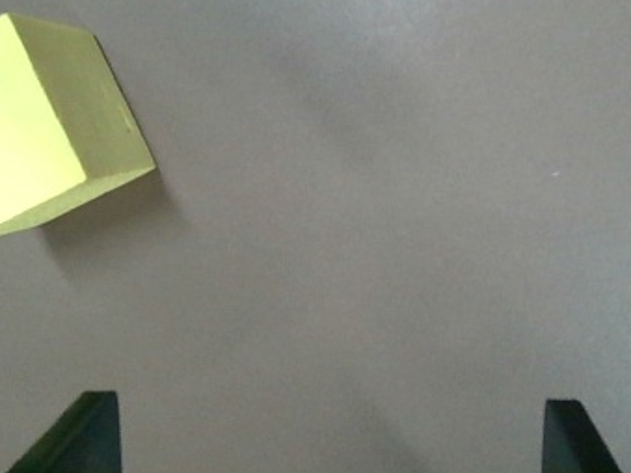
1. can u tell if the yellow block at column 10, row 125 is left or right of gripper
Left, I think.
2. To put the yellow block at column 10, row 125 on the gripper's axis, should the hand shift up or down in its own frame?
It's up in the gripper's frame.
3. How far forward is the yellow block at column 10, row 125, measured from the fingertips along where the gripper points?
It's 8.6 cm.
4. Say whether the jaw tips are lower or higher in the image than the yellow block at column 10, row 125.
In the image, the jaw tips appear lower than the yellow block at column 10, row 125.
